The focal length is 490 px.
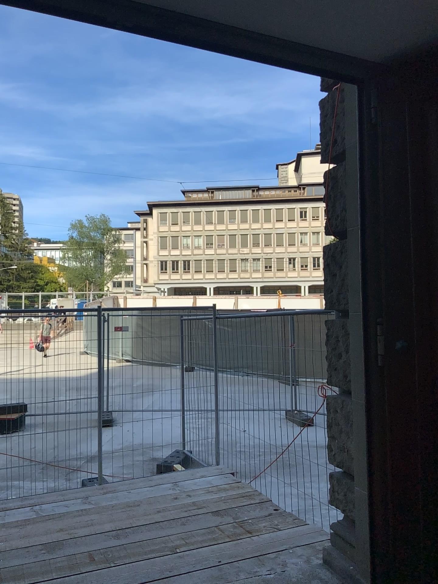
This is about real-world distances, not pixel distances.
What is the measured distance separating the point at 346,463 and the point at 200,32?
101 inches

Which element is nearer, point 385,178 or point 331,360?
point 385,178

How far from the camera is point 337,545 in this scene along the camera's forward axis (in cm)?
310

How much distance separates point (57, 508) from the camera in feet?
13.6

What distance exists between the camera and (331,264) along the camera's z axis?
10.6 ft

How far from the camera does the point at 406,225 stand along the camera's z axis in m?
2.27

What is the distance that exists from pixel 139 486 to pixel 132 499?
49 cm

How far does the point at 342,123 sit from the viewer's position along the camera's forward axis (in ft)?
9.57

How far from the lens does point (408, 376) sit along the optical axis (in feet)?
7.41

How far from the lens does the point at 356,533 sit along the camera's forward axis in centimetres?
250

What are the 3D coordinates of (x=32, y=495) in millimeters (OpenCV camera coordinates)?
(-1733, 1949, 4527)

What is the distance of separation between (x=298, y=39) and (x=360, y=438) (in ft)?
6.37

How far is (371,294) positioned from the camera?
2.42 m

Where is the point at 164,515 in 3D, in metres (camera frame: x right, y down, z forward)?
(-0.44, 1.88, 3.97)

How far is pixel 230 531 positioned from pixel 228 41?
10.9 feet

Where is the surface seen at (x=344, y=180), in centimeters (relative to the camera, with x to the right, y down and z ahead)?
(75, -62, 288)

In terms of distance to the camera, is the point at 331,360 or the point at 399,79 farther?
the point at 331,360

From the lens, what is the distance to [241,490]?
4.50m

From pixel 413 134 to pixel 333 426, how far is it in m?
1.88

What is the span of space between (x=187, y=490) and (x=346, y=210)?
10.3 ft

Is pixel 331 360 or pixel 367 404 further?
pixel 331 360
